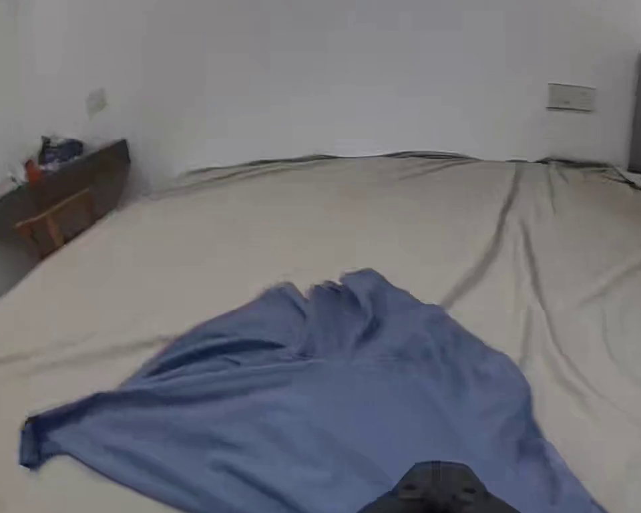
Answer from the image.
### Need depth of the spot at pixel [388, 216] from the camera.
0.881 m

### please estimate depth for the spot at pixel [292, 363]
0.465 m

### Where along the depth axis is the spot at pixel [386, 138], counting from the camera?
1.423 m

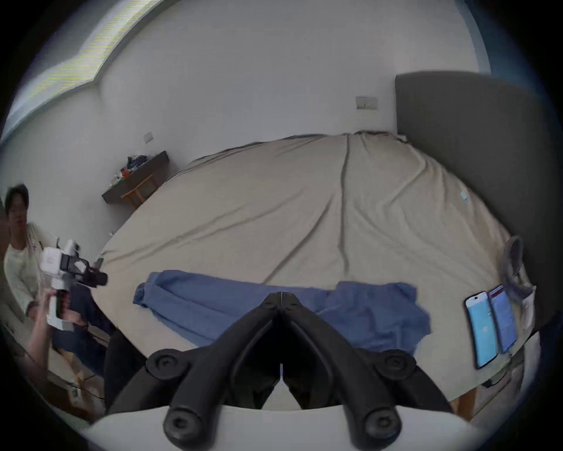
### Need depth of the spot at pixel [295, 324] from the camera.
0.073 m

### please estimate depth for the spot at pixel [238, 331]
0.067 m

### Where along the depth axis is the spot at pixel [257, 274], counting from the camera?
0.357 m

